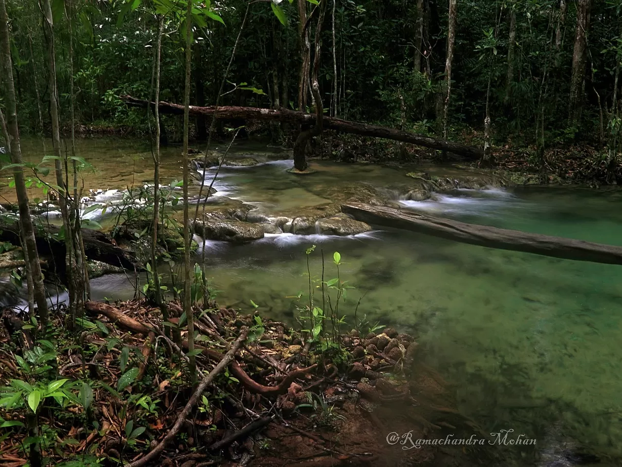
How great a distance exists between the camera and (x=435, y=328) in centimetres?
457

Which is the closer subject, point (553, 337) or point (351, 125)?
point (553, 337)

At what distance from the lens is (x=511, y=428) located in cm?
315

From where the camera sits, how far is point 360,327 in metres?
4.45

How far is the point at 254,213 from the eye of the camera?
26.3 feet

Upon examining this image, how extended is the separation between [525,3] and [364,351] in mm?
11747

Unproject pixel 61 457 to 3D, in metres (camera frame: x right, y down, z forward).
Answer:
(-1.17, 1.05, 2.23)

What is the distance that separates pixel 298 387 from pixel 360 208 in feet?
16.6

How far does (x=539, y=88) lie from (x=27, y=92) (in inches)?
735

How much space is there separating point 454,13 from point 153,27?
29.3 feet

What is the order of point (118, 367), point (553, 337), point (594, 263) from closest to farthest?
point (118, 367), point (553, 337), point (594, 263)

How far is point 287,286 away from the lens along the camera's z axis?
5.57m

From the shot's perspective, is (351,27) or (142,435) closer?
(142,435)

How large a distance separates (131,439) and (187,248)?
3.37 ft

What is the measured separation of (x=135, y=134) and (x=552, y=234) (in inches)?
638

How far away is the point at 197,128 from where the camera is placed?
54.4ft

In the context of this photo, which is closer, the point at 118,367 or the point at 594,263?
the point at 118,367

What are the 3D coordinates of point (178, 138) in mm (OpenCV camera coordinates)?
(-4504, -3252, 16076)

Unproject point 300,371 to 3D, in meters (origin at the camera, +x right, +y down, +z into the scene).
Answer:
(-0.08, 0.99, 3.33)

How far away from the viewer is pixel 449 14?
12.4 meters

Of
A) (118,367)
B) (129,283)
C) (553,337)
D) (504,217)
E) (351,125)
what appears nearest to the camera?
(118,367)

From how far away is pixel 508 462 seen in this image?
285cm

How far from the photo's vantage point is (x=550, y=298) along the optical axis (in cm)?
529
